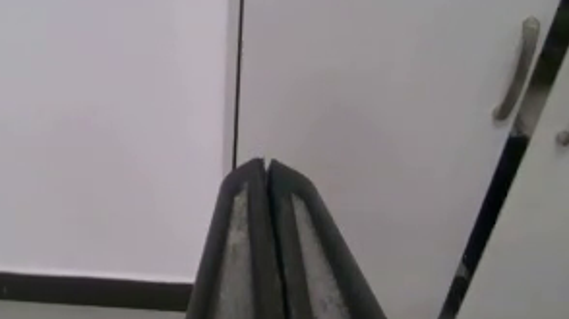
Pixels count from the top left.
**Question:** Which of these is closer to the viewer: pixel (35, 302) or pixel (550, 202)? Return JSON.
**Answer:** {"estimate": "pixel (550, 202)"}

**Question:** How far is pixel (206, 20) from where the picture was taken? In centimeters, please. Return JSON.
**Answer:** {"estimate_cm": 71.8}

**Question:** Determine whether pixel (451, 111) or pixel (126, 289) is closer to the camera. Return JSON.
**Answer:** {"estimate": "pixel (451, 111)"}

